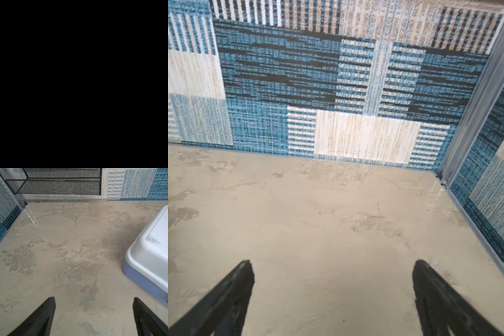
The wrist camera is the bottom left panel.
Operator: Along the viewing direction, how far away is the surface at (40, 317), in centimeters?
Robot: 7.6 cm.
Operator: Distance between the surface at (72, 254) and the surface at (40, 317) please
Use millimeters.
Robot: 226 mm.
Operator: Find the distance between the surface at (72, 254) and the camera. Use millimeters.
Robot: 298 mm.
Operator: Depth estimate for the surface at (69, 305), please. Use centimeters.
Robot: 22.7 cm.
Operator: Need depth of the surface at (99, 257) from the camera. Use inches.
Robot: 11.1 in.
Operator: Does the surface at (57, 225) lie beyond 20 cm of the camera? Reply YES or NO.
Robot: YES.
